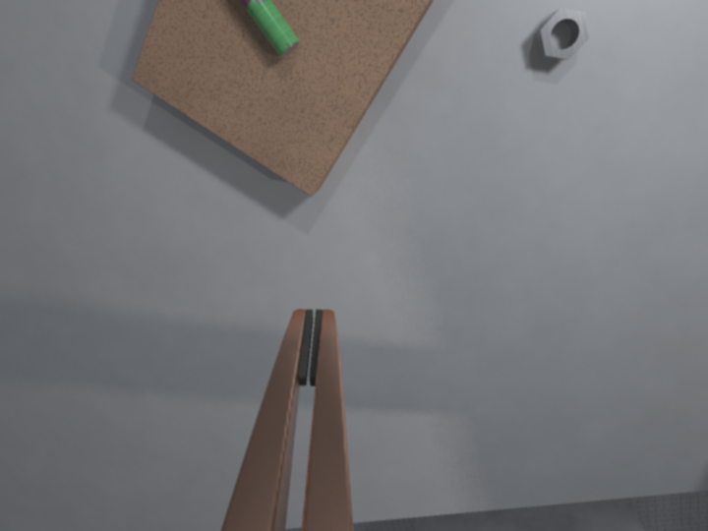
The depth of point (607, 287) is 40 cm.
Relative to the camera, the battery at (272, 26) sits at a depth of 30 cm.
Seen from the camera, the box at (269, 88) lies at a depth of 33 cm.
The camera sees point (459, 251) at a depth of 41 cm.
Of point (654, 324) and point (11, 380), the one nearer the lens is point (654, 324).
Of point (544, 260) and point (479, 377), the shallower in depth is point (544, 260).
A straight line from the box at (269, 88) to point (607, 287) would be 37 cm long.
